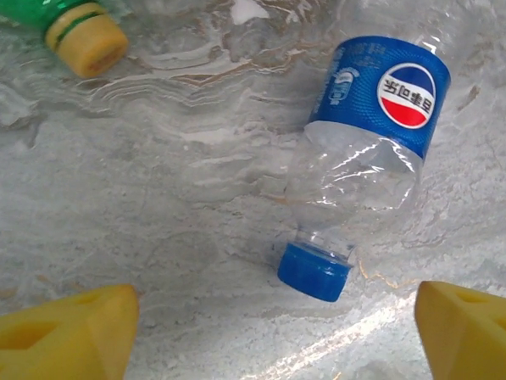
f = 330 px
If the green bottle near (x=48, y=2) is struck on the side facing away from the round logo, which way does it get knocked from the camera's view, right or left?
Answer:
right
Listing them left to right as the camera sees them, which should I name first, the green bottle near (x=48, y=2) or the round logo?
Answer:
the green bottle
If you index the photo as a matrix with rows counted from the top, does the round logo sit in an earlier row than the green bottle near (x=48, y=2)?
Answer:
no
